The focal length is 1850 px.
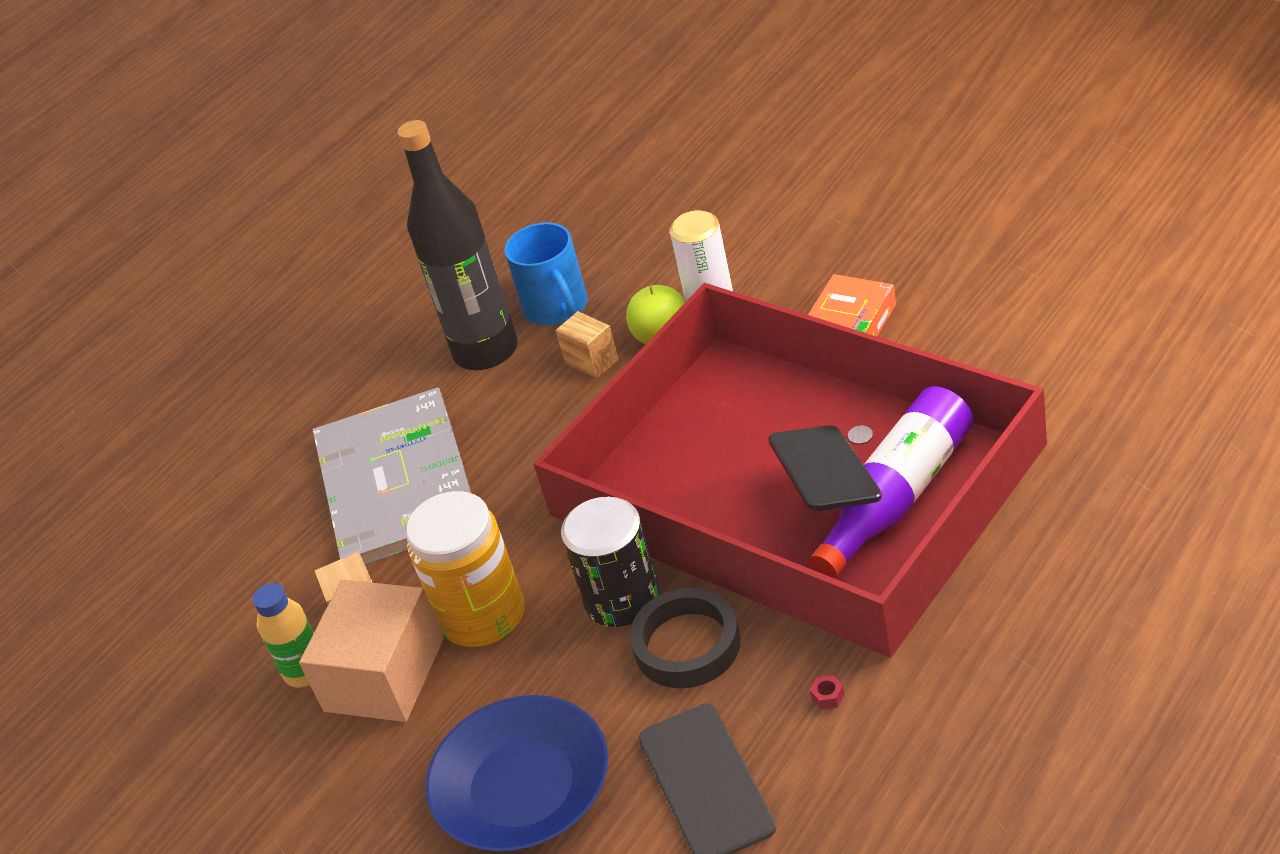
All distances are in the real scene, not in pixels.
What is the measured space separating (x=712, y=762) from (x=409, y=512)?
46.2 centimetres

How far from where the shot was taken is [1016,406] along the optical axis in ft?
5.88

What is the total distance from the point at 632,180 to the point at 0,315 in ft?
2.66

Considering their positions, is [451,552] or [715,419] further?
[715,419]

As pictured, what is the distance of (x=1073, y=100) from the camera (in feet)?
7.25

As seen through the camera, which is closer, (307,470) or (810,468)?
(810,468)

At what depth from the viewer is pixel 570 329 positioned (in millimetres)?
1998

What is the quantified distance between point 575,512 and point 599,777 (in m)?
0.25

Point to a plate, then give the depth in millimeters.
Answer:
[516,773], 1644 millimeters

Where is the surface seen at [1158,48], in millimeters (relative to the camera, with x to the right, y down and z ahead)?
(632, -461, 2251)

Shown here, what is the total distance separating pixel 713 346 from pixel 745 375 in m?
0.06

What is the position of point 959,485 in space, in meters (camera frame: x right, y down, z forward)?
(0.310, 0.057, 1.792)

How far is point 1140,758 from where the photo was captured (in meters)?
1.54

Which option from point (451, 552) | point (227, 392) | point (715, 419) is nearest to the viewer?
point (451, 552)

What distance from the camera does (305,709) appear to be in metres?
1.75

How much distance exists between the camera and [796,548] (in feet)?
5.82

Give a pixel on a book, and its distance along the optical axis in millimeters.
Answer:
[387,471], 1944 millimeters

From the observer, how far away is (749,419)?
1.92 m

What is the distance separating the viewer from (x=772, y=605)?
1.73 metres
